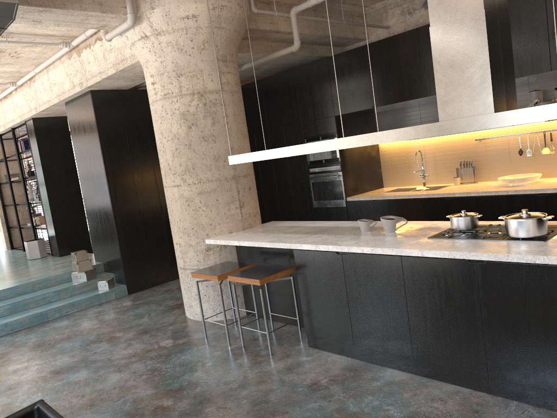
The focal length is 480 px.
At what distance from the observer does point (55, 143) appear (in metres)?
8.91

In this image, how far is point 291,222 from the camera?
18.1ft

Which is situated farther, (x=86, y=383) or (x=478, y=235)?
(x=86, y=383)

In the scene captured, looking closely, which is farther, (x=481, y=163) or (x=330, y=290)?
(x=481, y=163)

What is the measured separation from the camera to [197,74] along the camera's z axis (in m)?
5.13

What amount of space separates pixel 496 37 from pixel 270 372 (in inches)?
116

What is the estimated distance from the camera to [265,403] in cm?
345

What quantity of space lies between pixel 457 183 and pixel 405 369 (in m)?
3.81

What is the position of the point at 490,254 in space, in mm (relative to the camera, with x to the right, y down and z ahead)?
(1298, 277, 2947)

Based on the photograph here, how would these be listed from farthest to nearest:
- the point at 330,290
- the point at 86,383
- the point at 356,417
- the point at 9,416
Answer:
1. the point at 86,383
2. the point at 330,290
3. the point at 356,417
4. the point at 9,416

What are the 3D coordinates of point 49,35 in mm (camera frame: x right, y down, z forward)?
(-2912, -2205, 6141)

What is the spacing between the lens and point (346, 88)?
685 centimetres

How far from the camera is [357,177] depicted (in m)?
7.43

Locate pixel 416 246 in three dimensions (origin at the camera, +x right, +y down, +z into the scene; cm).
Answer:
(98, 27, 341)

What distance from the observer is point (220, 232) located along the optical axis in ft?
17.4

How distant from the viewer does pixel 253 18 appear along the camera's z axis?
5.98 m

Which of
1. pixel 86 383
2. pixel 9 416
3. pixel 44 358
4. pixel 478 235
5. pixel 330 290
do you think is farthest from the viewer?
pixel 44 358

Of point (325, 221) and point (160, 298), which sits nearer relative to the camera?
point (325, 221)

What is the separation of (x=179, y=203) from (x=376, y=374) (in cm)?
283

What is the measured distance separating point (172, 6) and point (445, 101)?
2967mm

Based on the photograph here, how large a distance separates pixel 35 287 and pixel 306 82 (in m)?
5.00

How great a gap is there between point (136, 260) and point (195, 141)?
9.38 ft

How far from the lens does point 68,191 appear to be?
29.7ft
